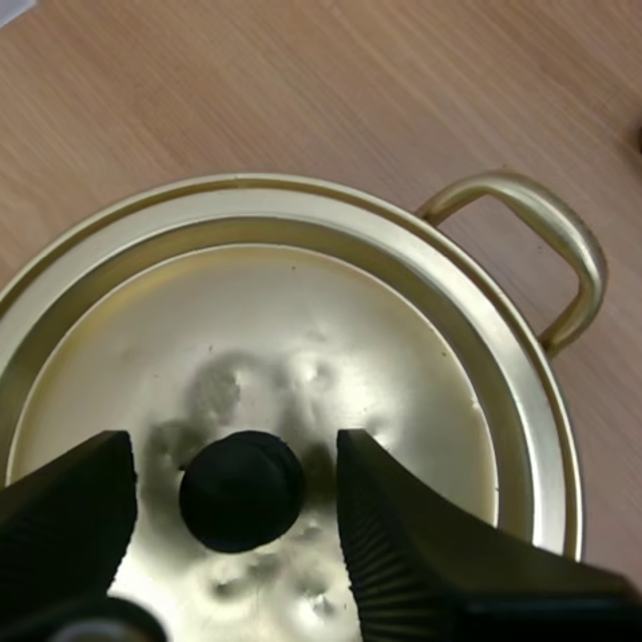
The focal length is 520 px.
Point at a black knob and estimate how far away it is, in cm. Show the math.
Position in the image: (242, 488)
Endpoints: (217, 442), (267, 542)
Size in the image = sqrt((267 - 217)^2 + (542 - 442)^2) = 112 px
True size: about 2.5 cm
Distance = focal length * true size / size in the image = 520 * 2.5 / 112 = 11.6 cm
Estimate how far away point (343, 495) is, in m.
0.120
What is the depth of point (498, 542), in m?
0.069
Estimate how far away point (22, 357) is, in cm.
14.3
